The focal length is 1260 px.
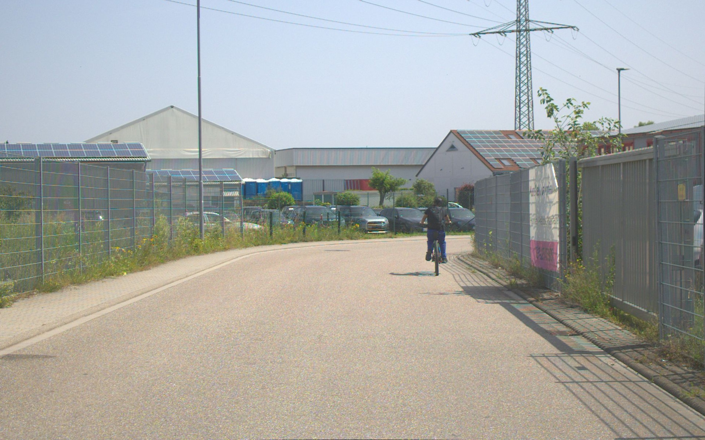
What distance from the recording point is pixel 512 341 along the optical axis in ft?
44.4

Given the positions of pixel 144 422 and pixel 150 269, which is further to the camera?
pixel 150 269

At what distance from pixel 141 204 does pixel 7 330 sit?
13010mm

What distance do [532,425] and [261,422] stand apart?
1844mm

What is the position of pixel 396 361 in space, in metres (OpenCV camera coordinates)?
(0.43, 1.34, 11.64)

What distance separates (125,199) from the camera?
2488 cm

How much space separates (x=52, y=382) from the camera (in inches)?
401

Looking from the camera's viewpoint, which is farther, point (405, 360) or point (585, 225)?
point (585, 225)

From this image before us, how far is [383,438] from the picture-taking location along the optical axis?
797 cm

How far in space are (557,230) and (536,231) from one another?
2.72 metres

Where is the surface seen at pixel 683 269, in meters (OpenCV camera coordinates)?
(3.18, 0.51, 12.01)

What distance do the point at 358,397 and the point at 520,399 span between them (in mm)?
1247

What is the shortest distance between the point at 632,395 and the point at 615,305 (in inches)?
255

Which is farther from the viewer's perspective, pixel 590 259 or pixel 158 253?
pixel 158 253

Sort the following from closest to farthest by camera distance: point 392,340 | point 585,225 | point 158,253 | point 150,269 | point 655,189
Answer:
point 392,340
point 655,189
point 585,225
point 150,269
point 158,253

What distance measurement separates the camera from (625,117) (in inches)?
840

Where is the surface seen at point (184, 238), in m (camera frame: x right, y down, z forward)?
(-4.19, 0.57, 31.87)

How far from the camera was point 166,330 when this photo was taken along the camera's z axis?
14.3 meters

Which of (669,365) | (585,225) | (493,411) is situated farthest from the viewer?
(585,225)

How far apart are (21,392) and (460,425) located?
11.4 feet

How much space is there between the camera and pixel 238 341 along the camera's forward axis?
13.2m

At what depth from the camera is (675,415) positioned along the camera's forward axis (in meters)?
8.97

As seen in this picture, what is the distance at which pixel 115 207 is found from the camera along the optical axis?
947 inches
